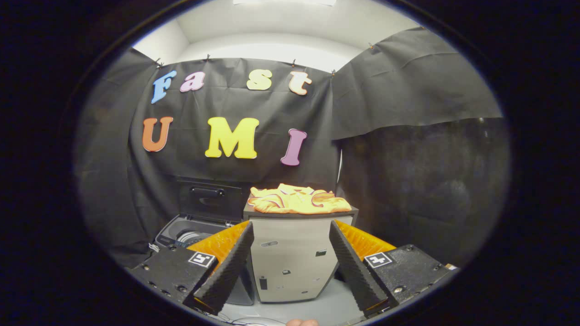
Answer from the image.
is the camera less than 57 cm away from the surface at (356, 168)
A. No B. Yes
A

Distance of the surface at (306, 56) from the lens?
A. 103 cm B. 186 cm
A

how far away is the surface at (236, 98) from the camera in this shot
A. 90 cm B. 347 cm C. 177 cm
A

